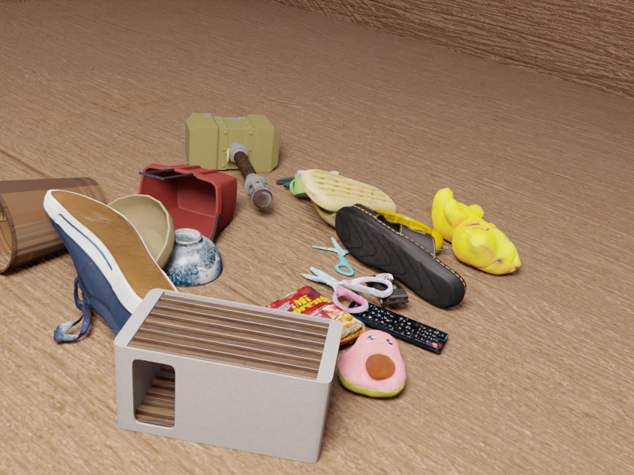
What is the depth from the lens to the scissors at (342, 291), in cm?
100.5
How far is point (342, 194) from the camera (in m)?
1.18
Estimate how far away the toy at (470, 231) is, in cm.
116.8
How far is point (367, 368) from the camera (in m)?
0.81
